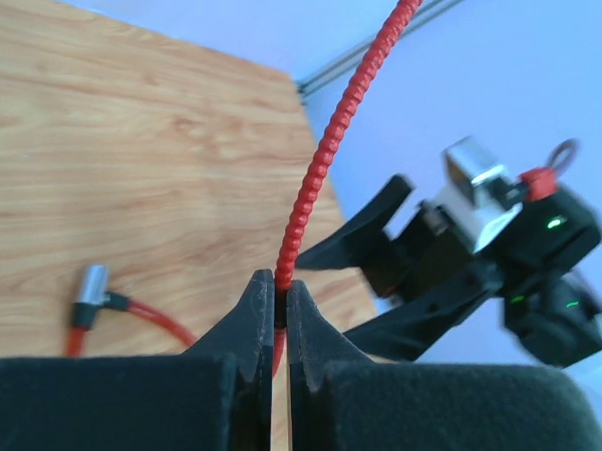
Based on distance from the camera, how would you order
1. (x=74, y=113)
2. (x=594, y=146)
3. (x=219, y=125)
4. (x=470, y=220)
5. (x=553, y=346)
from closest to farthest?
(x=470, y=220)
(x=553, y=346)
(x=74, y=113)
(x=219, y=125)
(x=594, y=146)

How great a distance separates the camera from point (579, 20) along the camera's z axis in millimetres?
730

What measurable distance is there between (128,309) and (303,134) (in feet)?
1.81

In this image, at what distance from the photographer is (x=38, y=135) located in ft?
1.40

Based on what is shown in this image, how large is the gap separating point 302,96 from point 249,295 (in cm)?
93.2

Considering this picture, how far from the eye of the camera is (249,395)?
1.69 inches

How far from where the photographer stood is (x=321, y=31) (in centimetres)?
80.9

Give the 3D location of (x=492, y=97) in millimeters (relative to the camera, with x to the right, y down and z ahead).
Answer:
(351, -236, 812)

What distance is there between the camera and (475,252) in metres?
0.33

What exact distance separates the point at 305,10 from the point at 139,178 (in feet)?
1.37

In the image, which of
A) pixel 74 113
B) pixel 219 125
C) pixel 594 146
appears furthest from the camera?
pixel 594 146

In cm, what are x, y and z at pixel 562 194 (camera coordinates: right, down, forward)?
(21.2, -2.5, 35.9)

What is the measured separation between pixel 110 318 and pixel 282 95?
1.910 ft

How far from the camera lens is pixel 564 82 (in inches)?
29.58

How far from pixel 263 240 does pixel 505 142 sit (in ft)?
1.60

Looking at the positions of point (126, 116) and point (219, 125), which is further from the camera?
point (219, 125)

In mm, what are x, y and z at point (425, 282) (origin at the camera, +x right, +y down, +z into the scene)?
(101, 46, 355)

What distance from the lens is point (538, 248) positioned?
36.1 cm

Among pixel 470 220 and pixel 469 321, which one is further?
pixel 469 321

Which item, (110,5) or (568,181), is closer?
(110,5)

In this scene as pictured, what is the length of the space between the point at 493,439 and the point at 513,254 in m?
0.38

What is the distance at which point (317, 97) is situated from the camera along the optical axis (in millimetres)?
995

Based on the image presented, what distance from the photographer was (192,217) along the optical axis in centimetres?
56.0
